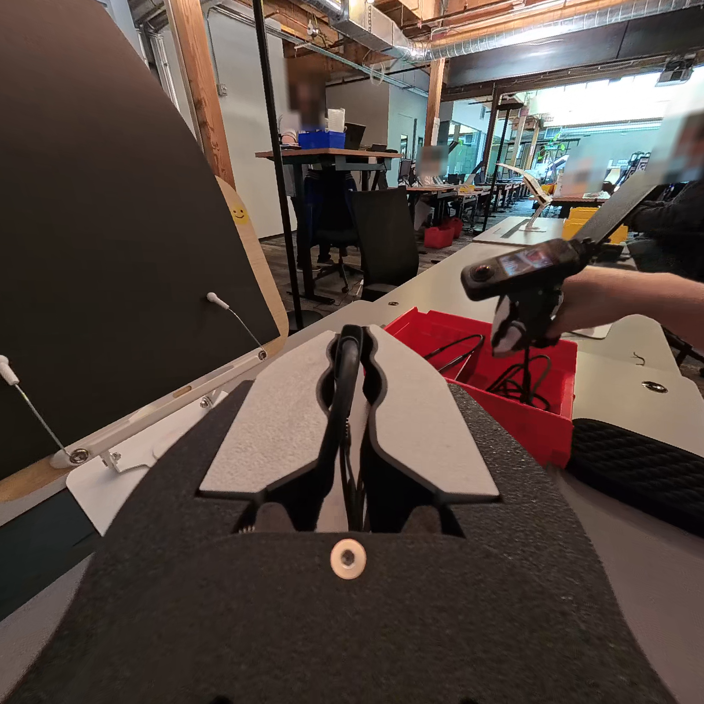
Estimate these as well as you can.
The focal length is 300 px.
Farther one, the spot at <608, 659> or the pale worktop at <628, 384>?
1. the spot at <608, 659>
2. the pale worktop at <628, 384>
2.

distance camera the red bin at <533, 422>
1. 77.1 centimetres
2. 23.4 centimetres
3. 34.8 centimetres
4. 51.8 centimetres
3.

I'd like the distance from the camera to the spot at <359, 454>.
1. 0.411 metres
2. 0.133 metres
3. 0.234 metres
1.

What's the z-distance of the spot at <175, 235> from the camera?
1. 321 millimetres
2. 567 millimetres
1.

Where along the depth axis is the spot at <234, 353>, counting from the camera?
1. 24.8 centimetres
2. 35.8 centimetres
2.

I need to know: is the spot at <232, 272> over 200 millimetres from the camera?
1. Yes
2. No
1.

